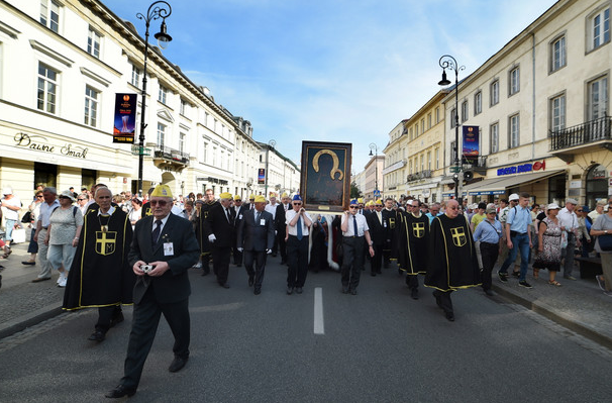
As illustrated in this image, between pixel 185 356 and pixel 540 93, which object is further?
pixel 540 93

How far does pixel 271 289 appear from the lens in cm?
665

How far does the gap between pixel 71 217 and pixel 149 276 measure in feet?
13.1

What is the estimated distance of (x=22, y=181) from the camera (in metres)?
15.6

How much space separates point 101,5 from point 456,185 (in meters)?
24.0

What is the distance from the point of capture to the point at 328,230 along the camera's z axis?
8.84 m

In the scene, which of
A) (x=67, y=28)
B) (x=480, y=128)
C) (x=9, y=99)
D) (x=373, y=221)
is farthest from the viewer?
(x=480, y=128)

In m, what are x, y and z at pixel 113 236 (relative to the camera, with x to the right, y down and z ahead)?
(-2.41, 0.44, 4.07)

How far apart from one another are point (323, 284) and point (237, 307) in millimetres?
2422

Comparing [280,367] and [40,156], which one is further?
[40,156]

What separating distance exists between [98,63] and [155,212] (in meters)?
22.9

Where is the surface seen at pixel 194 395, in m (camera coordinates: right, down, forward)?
(-0.97, 1.69, 2.83)

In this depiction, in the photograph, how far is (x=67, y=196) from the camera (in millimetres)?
5646

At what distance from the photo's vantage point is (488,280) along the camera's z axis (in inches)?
264

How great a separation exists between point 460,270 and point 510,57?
2341 centimetres

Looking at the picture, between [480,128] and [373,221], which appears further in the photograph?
[480,128]

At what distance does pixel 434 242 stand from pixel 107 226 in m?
4.77

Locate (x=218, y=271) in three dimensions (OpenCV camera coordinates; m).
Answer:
(-1.86, 1.48, 6.92)

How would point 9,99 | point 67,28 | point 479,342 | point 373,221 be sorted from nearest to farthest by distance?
point 479,342
point 373,221
point 9,99
point 67,28

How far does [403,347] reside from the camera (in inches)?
152

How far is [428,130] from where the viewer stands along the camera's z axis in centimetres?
3780

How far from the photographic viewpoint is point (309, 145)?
10235 mm

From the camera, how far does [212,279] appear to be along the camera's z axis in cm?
757
